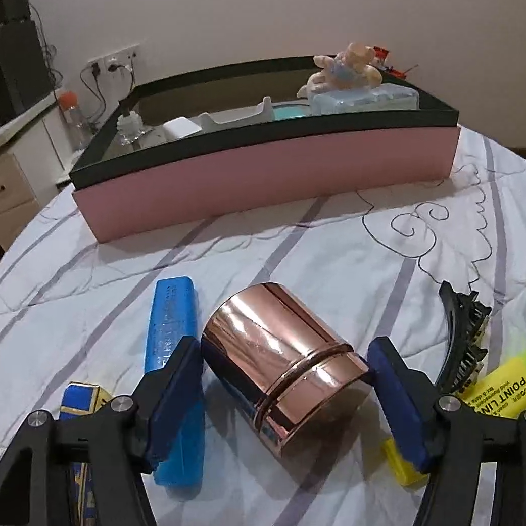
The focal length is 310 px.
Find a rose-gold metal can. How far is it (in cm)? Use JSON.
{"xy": [287, 365], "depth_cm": 8.8}
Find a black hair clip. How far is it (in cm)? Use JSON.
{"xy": [462, 332], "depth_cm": 11.6}
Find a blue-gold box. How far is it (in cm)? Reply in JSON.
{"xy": [81, 397], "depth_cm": 10.5}
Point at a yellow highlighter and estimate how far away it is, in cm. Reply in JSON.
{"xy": [507, 388], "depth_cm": 9.5}
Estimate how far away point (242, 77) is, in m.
0.33
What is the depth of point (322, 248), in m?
0.17
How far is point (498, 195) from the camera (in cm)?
19.9
